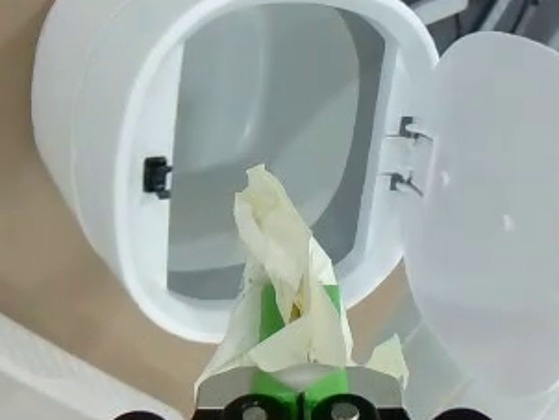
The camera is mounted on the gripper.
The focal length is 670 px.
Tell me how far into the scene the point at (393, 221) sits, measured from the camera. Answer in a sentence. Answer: Measured from the camera, the point at (393, 221) is 0.273 m away.
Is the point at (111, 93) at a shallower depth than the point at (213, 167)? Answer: yes
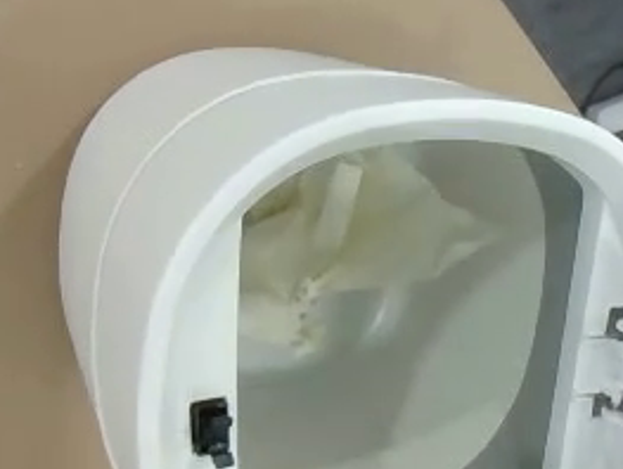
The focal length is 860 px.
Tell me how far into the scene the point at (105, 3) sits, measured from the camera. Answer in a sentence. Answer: Measured from the camera, the point at (105, 3) is 0.264 m away.
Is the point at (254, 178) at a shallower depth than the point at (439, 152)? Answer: yes
